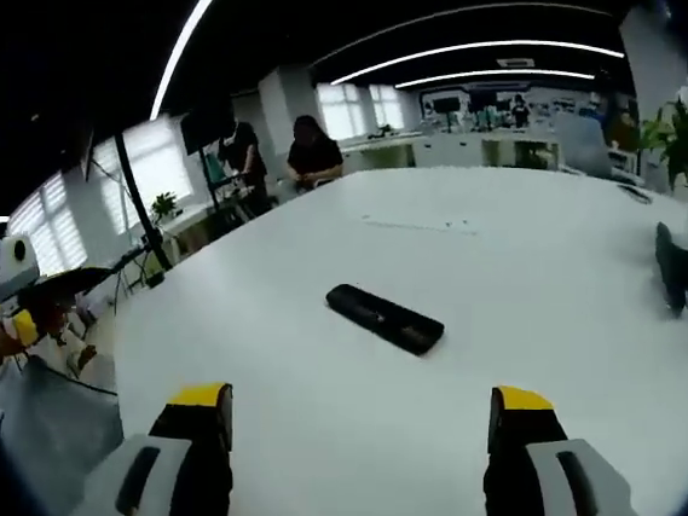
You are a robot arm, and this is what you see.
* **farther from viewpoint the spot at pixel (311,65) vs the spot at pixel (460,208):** The spot at pixel (311,65)
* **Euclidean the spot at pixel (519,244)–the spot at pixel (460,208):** 19.6 cm
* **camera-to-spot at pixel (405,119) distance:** 471.3 cm
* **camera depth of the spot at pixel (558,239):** 30.2 cm
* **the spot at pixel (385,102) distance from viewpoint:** 451.8 cm
